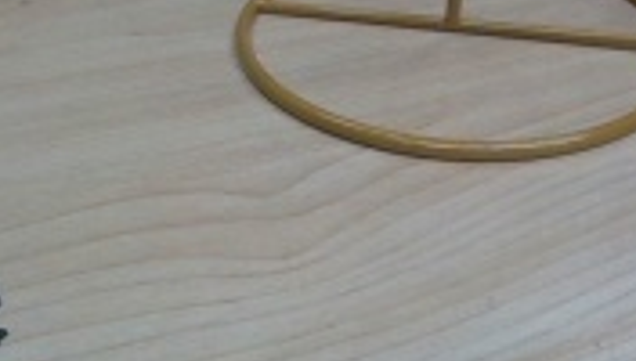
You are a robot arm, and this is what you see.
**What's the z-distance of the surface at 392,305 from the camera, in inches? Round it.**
about 7 in

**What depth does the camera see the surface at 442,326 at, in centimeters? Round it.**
about 18 cm

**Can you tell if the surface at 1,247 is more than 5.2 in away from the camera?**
yep

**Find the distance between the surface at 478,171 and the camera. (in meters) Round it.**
about 0.23 m

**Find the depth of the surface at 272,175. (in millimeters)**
about 227 mm

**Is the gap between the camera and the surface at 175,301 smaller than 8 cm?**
nope

